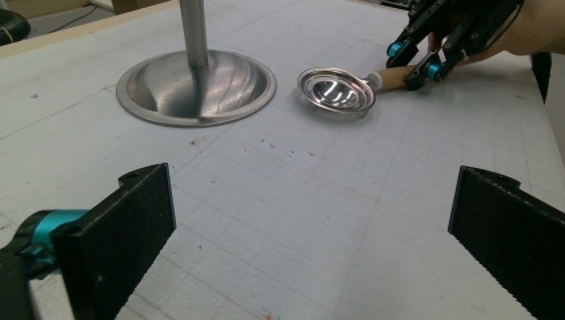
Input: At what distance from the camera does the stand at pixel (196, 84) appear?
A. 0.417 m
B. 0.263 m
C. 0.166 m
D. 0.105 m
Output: B
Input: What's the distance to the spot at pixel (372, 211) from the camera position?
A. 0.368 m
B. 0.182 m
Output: B
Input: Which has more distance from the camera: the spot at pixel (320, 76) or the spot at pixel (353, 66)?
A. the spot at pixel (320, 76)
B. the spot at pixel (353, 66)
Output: B
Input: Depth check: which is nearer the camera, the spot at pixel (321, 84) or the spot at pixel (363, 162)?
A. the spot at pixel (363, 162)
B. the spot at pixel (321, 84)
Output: A
